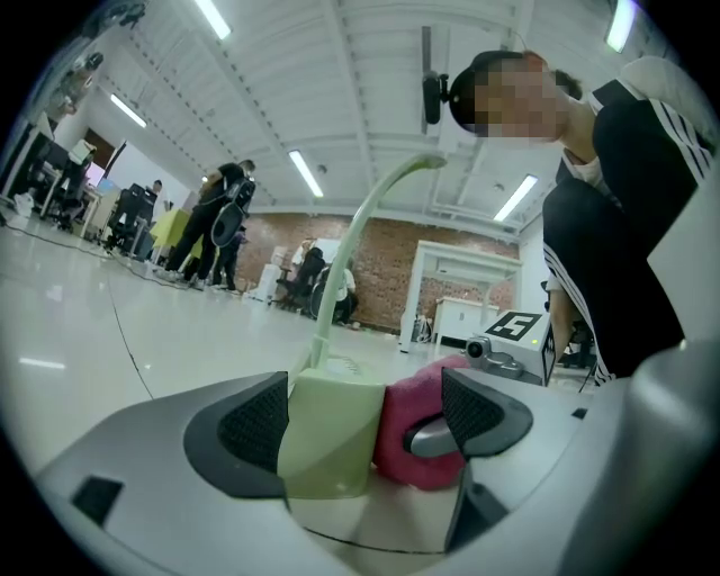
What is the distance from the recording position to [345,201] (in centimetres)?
389.9

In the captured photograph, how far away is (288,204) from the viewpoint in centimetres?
425.0

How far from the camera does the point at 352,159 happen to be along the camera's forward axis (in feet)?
8.899

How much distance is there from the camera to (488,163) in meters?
1.983

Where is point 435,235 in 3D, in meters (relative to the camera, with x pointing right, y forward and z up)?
(1.493, 3.405, 1.106)

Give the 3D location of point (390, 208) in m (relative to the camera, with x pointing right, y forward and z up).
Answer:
(0.576, 3.722, 1.832)

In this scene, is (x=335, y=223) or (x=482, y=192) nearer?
(x=482, y=192)

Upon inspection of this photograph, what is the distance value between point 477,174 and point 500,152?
22.45 inches

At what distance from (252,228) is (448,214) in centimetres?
524.2

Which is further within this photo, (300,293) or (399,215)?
(399,215)

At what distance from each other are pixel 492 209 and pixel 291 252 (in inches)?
180.80

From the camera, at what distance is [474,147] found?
187.7 centimetres

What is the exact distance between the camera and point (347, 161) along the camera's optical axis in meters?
2.781

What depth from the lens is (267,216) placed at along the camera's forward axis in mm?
4319

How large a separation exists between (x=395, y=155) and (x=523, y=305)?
147.12 inches

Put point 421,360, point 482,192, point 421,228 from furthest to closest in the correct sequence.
point 421,228 → point 482,192 → point 421,360

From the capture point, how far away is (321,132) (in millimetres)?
2208
